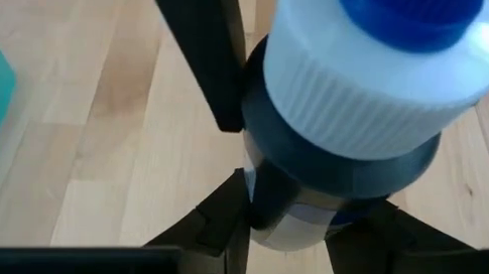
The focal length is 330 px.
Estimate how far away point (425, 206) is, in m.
0.28
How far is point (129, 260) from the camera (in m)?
0.03
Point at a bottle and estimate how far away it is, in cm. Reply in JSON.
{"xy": [382, 55], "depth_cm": 3.8}
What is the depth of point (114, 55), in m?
0.32
